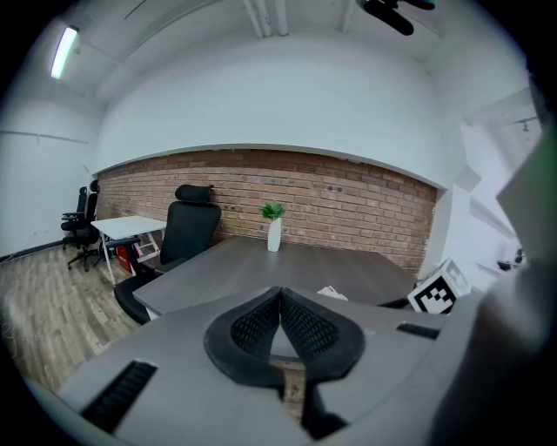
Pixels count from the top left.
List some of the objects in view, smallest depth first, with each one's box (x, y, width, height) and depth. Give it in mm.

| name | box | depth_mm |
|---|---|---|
| crumpled white paper | [317, 286, 31, 15] | 350 |
| green plant | [258, 203, 27, 18] | 727 |
| white vase | [267, 218, 15, 34] | 765 |
| black office chair | [107, 185, 114, 139] | 887 |

